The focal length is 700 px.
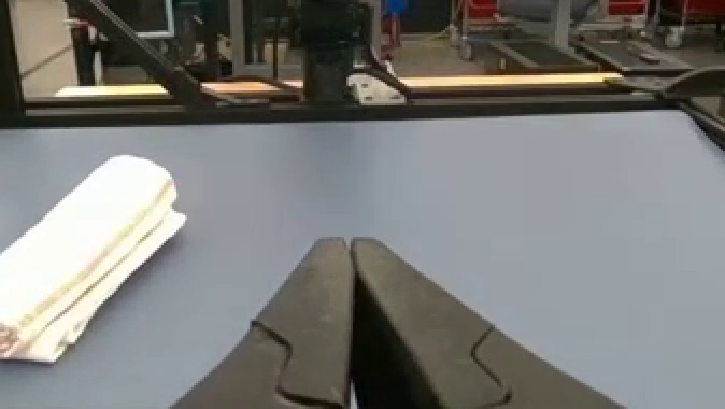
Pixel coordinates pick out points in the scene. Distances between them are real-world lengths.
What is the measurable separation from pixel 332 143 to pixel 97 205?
11.16 inches

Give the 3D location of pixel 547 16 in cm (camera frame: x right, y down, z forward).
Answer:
(81.0, -83.6, 312.5)

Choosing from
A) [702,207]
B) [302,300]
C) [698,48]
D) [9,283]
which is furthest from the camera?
[698,48]

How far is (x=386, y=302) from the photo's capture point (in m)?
0.09

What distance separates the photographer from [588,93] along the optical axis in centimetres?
80.6

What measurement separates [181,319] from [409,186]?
246 mm

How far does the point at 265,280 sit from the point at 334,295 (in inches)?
15.34

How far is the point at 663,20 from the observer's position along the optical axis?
139.83 inches

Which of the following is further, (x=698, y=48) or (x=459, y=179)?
(x=698, y=48)

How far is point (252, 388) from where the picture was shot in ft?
0.20

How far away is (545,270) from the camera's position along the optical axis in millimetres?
484

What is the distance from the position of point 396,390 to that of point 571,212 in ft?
1.65

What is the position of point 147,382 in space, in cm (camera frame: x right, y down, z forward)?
(-11.7, 9.6, 37.7)

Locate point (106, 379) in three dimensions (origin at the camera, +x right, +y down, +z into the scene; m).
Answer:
(-0.141, 0.096, 0.377)

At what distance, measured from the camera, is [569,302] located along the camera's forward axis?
17.79 inches

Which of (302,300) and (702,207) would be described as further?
(702,207)

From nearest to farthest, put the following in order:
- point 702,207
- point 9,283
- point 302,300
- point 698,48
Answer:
point 302,300 < point 9,283 < point 702,207 < point 698,48

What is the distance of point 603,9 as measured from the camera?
335.9 centimetres

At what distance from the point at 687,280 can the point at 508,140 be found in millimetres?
256

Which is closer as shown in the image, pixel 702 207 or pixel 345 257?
pixel 345 257

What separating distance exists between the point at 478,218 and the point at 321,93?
270 mm

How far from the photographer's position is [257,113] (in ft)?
2.41

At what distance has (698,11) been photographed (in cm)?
356.5
